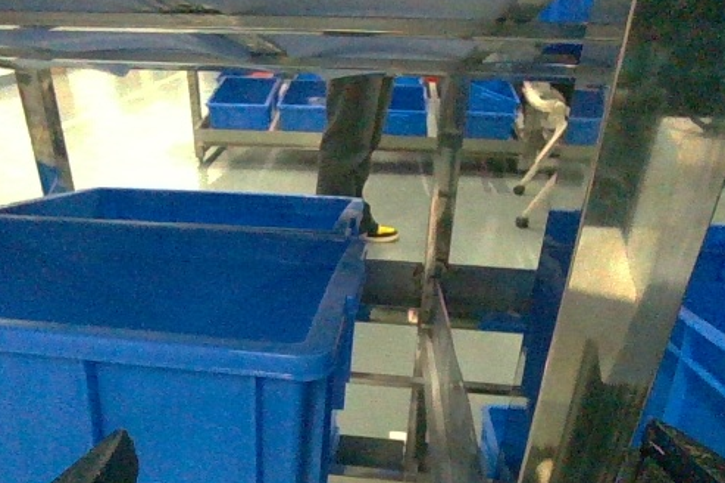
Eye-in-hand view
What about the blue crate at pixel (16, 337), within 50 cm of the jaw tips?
yes
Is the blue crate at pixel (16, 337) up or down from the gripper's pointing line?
down
